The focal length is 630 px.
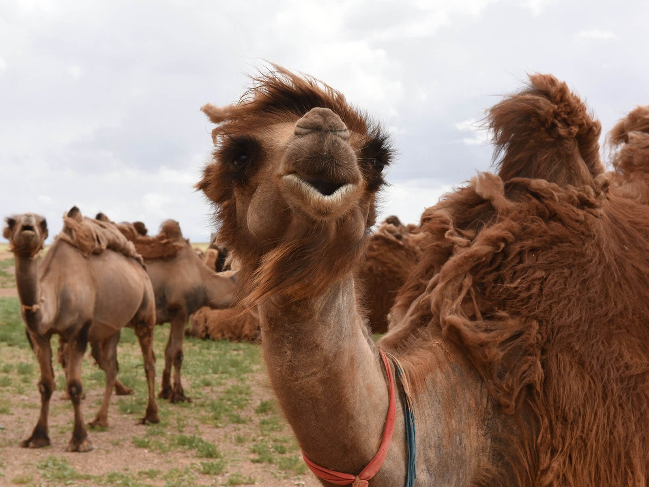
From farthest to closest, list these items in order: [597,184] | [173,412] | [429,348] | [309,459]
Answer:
[173,412] > [597,184] > [429,348] > [309,459]

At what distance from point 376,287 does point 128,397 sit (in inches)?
163

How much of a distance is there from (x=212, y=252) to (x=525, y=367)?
11.7 meters

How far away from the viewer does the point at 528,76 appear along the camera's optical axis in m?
3.36

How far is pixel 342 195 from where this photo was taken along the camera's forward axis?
155 cm

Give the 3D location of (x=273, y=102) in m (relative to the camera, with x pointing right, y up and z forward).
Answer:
(-0.16, 0.43, 1.95)

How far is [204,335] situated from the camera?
15.8 metres

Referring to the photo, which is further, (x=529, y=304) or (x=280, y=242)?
(x=529, y=304)

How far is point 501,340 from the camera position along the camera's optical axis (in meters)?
2.40

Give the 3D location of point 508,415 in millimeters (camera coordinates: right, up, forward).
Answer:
(701, -655, 2400)

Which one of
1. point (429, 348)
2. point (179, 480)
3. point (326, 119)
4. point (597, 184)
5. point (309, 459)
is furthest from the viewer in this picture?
point (179, 480)

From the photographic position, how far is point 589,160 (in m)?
3.15

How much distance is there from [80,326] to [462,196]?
18.1ft

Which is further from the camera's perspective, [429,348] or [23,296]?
[23,296]

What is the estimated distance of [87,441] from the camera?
7.02 m

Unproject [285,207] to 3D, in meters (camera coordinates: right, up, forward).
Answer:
(-0.10, 0.09, 1.67)

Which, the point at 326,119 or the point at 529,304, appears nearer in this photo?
the point at 326,119

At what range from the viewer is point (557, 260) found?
2.64 m

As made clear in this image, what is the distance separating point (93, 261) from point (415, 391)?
6585mm

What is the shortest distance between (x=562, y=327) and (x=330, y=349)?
1.10 metres

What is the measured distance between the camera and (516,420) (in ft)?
7.82

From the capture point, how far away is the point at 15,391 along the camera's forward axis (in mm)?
9609

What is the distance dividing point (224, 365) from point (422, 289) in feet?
30.9
